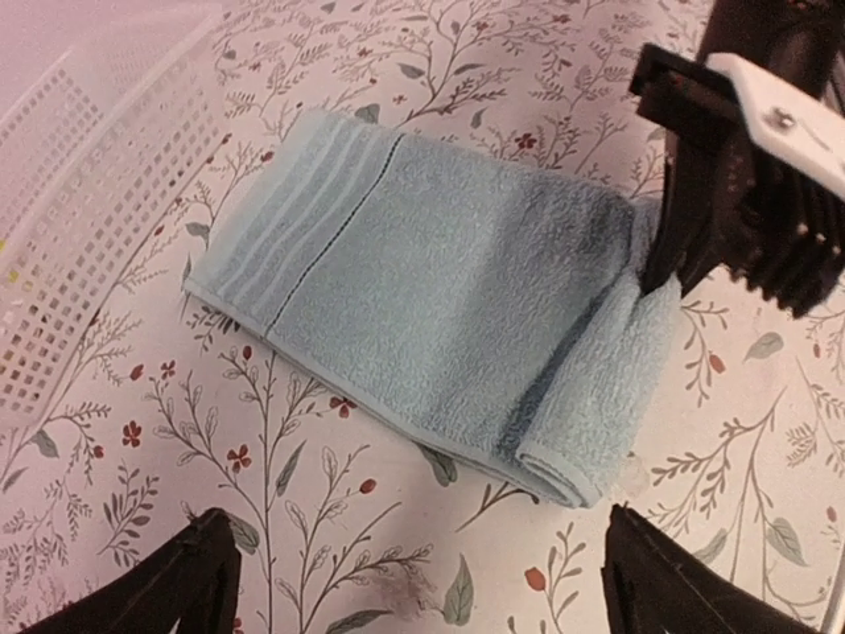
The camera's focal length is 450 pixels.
Operator: Would cropping away the left half of the photo leave the part of the white perforated plastic basket at column 122, row 122 in it?
Robot: No.
Operator: Which side of the frame, right or left, holds the white perforated plastic basket at column 122, row 122?
Robot: Left.
